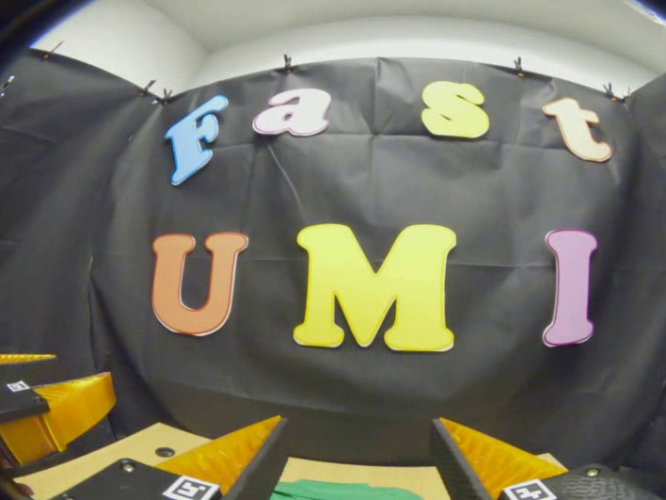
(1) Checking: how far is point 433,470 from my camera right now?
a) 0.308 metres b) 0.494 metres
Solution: b
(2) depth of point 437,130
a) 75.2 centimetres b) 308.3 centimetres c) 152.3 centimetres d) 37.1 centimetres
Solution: a
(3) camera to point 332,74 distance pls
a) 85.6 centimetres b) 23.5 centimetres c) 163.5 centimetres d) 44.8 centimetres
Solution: a
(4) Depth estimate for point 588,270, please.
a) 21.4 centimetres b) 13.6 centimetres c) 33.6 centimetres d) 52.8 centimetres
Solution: d
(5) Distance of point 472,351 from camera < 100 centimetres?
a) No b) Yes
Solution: b
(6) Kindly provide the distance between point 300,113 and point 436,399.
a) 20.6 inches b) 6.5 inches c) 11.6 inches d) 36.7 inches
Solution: d
